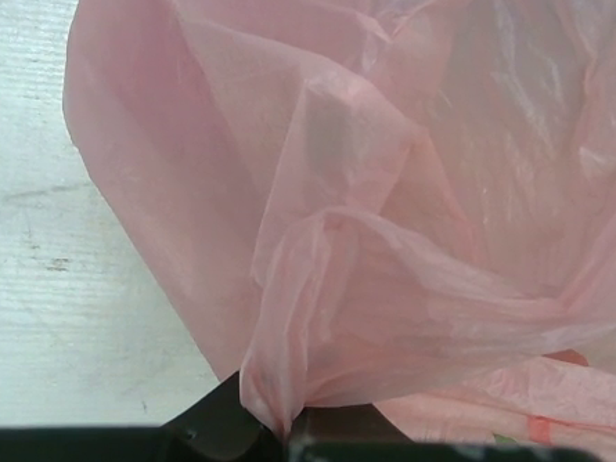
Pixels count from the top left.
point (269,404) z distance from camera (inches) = 3.4
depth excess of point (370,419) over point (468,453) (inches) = 1.9
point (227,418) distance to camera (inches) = 3.2
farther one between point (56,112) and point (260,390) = point (56,112)
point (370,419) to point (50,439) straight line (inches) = 2.3
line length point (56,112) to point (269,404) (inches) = 7.8
